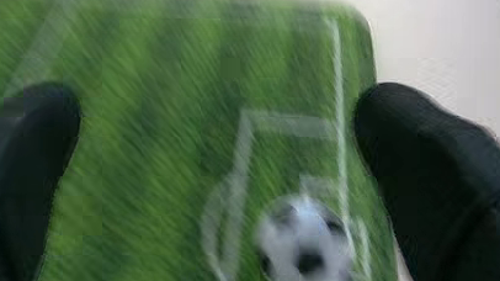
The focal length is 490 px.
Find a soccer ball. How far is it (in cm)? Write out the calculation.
Pixel: (306, 249)
Endpoints: (258, 259), (351, 243)
Span in pixels = √((351 - 258)² + (259 - 243)²) = 94 px
Physical span ≈ 2.5 cm
Depth = focal length × physical span / span in pixels = 490 × 2.5 / 94 = 13.0 cm
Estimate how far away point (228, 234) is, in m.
0.135
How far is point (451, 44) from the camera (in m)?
0.179
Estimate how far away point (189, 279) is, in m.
0.127
